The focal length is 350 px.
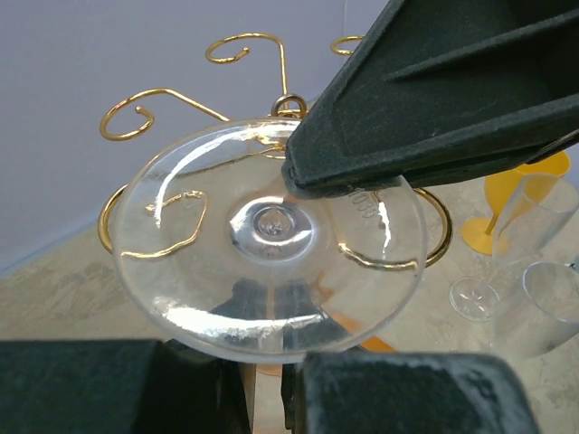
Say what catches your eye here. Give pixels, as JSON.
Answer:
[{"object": "wine glass", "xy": [272, 245]}, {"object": "yellow glass", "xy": [507, 193]}]

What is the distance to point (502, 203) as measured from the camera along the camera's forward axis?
465 mm

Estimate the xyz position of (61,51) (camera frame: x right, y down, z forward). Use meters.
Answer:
(-0.318, -0.230, 0.476)

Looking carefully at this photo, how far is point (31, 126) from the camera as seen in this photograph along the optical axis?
496 mm

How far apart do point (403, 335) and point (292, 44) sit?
62.4 cm

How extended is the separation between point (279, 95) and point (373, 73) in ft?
2.49

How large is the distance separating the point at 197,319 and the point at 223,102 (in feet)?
2.31

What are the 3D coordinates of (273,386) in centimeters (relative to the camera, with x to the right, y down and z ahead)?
(-2.5, 20.0, 42.1)

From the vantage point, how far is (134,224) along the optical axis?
0.244ft

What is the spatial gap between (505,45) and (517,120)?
21 millimetres

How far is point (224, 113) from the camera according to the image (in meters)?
0.72

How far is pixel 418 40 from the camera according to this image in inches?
3.63

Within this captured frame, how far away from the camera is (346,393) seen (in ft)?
0.10

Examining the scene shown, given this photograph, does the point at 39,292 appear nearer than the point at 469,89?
No

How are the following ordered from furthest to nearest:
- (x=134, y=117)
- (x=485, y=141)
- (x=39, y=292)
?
1. (x=134, y=117)
2. (x=39, y=292)
3. (x=485, y=141)

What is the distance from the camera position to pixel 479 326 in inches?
18.16

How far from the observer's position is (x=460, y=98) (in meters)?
0.09

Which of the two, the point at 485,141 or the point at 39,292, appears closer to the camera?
the point at 485,141
